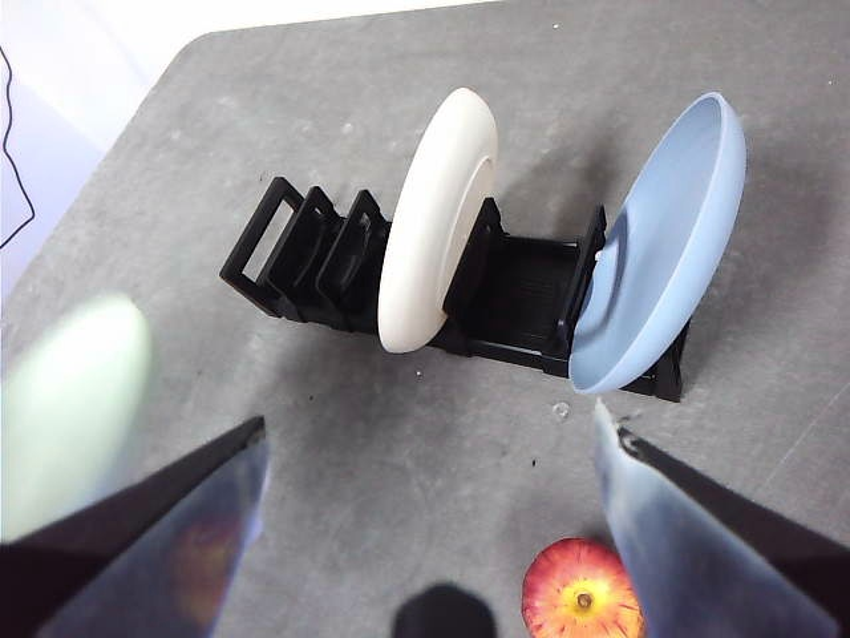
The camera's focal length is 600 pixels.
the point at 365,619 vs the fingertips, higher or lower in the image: lower
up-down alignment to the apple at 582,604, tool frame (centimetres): down 19.5
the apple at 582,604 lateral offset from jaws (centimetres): right 8.1
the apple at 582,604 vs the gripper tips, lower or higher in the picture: lower
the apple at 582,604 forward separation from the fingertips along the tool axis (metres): 0.137
